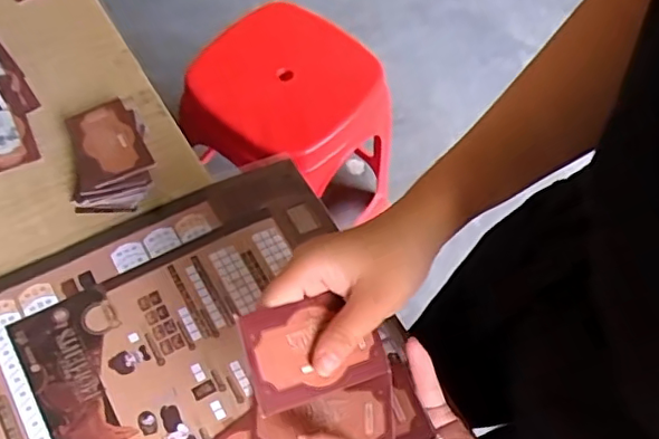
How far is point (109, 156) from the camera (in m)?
0.540
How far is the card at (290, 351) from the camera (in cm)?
34.5
